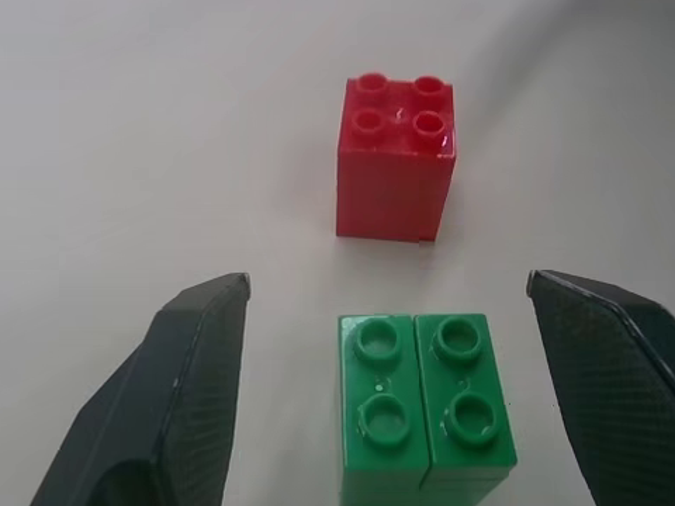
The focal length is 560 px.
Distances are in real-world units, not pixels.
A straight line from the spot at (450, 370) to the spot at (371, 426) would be 0.8 inches long.
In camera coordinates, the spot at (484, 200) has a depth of 6.9 inches.
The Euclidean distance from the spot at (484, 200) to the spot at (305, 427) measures 3.6 inches.
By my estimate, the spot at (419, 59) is 8.7 inches from the camera.
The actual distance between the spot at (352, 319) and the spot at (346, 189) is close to 1.9 inches.
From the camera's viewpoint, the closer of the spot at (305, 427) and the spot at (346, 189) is the spot at (305, 427).
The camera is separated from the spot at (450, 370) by 4.3 inches.
